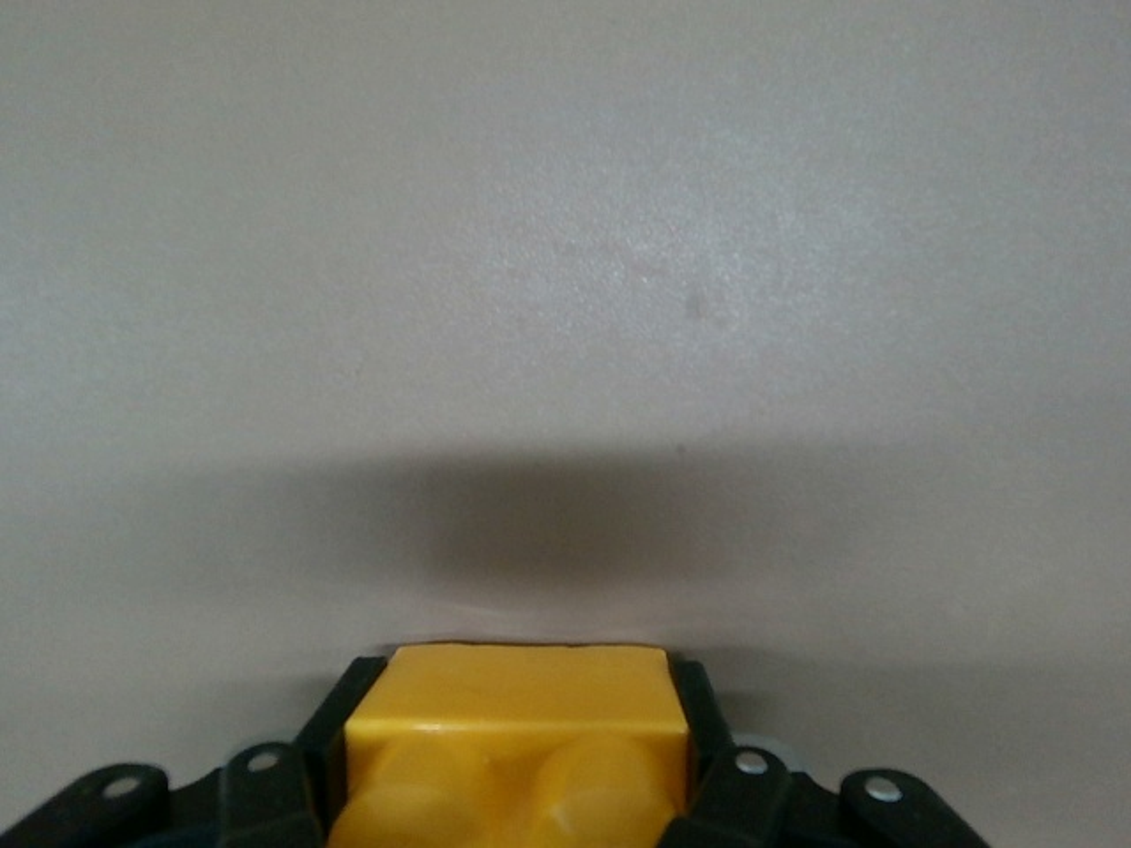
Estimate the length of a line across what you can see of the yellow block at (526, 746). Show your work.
Real size: about 6.0 cm
Opposite edges: (347, 746), (686, 746)
Size in the image = 686 - 347 = 339 px
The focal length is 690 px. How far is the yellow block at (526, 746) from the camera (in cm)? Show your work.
Distance = focal length * real size / size in the image = 690 * 6.0 / 339 = 12.2 cm
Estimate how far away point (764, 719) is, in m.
0.159
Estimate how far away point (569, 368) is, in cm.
15.5
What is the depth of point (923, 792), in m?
0.102
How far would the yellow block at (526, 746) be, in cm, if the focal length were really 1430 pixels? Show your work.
Distance = focal length * real size / size in the image = 1430 * 6.0 / 339 = 25.3 cm
